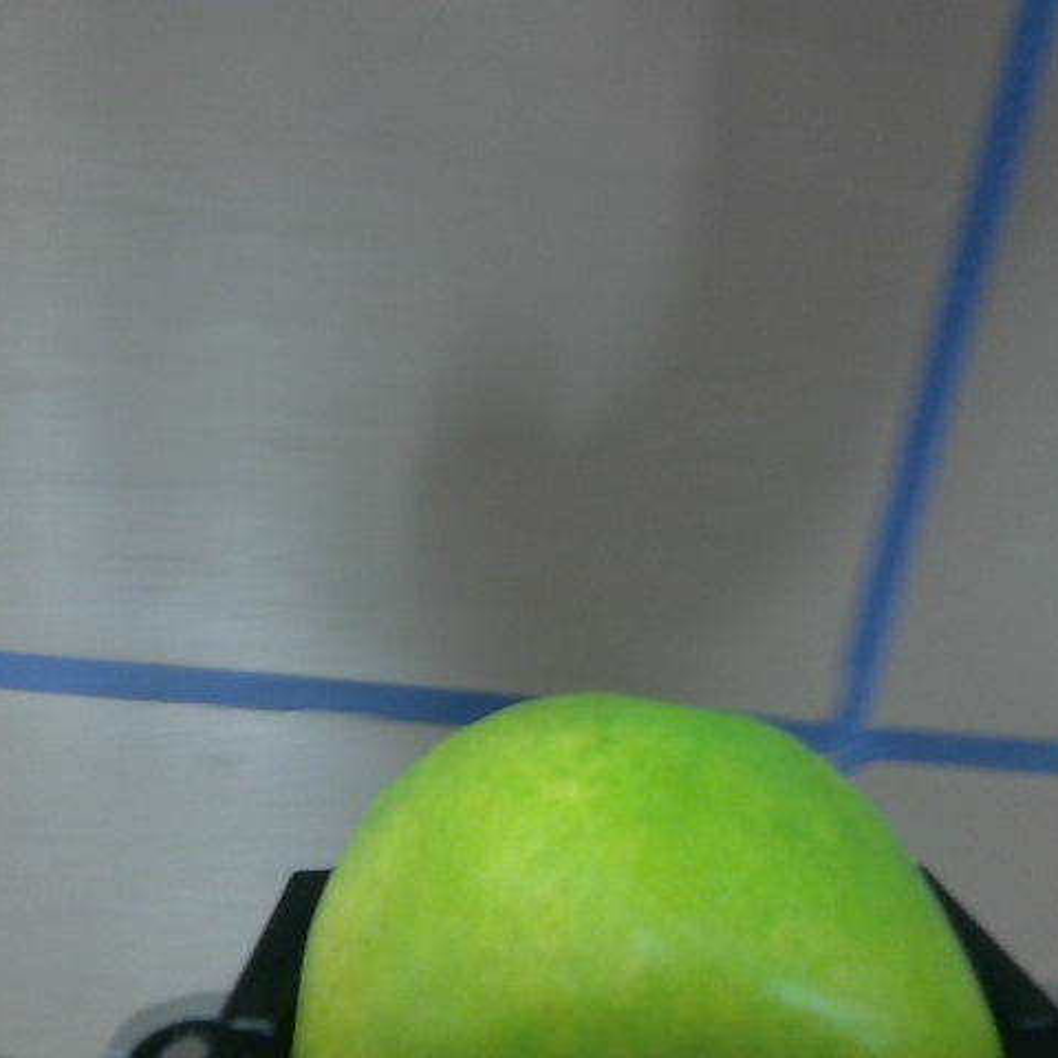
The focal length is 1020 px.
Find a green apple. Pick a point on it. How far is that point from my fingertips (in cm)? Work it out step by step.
Where the fingertips would meet: pixel (605, 899), depth ≈ 16.0 cm
Green apple: pixel (605, 876), depth ≈ 11.0 cm
Forward = object depth − fingertip depth = 11.0 − 16.0 = -5.0 cm
Right of the fingertips ≈ -0.4 cm
Down from the fingertips ≈ -2.1 cm
Distance = √(forward² + right² + down²) = √((-5.0)² + (-0.4)² + (-2.1)²) = 5.4 cm
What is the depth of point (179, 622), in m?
0.25
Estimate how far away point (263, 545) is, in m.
0.25
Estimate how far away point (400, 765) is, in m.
0.26
